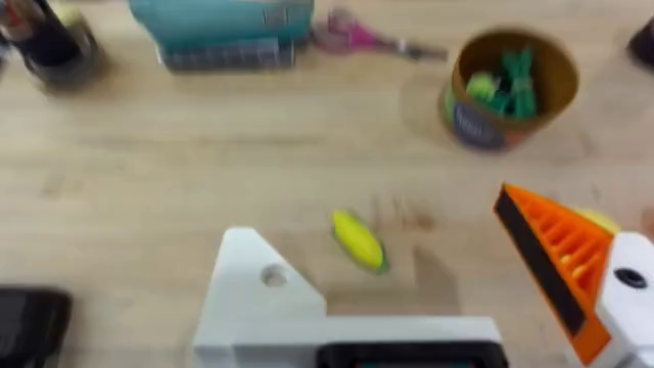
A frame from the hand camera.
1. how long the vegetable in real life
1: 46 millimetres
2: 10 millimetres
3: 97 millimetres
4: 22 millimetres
3: 97 millimetres
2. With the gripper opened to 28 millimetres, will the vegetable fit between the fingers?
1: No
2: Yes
1: No
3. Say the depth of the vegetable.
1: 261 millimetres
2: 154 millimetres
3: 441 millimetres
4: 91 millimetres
3: 441 millimetres
